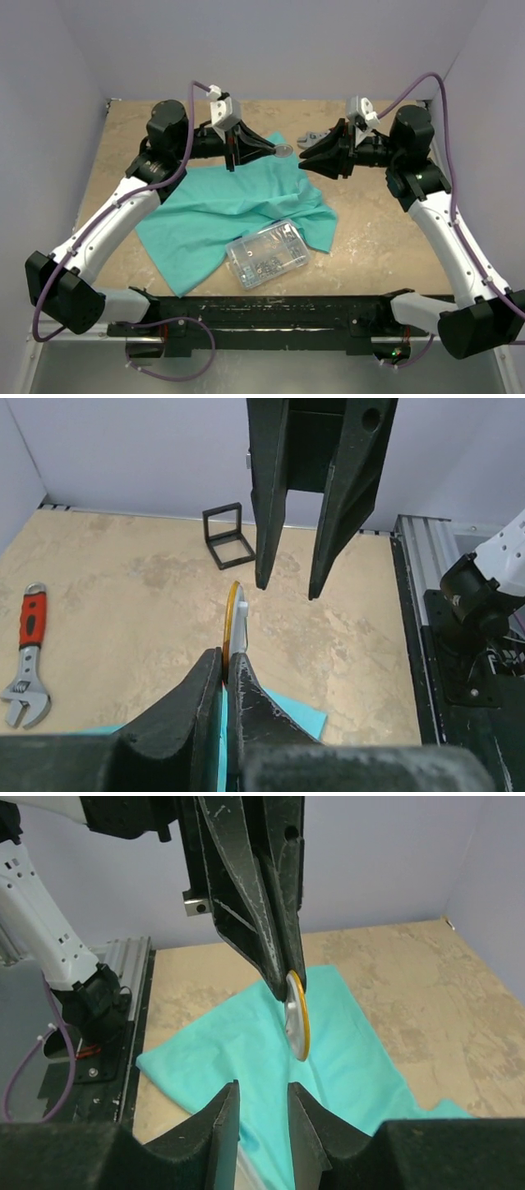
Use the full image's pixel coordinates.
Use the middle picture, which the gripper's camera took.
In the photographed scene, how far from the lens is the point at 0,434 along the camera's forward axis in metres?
0.698

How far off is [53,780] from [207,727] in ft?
0.180

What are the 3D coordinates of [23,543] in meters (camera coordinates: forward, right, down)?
(0.732, -0.446, -0.096)

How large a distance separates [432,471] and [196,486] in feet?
1.437

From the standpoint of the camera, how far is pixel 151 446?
0.743 meters

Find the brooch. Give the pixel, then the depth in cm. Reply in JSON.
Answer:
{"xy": [234, 622], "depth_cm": 14.9}

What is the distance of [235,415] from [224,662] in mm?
638

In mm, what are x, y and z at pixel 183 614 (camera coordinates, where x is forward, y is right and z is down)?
(631, -124, 31)

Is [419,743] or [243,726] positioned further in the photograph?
[419,743]

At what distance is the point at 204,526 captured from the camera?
0.702 m

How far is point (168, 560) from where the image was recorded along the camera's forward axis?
0.710 meters

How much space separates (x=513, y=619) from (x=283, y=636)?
1.176 feet

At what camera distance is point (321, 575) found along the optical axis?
0.624 ft

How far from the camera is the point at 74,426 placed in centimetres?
72.9

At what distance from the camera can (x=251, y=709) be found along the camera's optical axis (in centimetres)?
9.0

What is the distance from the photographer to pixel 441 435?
67.0cm

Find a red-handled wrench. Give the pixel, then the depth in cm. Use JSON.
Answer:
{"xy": [27, 658], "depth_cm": 55.9}

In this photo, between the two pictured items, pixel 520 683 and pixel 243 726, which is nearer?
pixel 243 726

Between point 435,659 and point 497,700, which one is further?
point 435,659
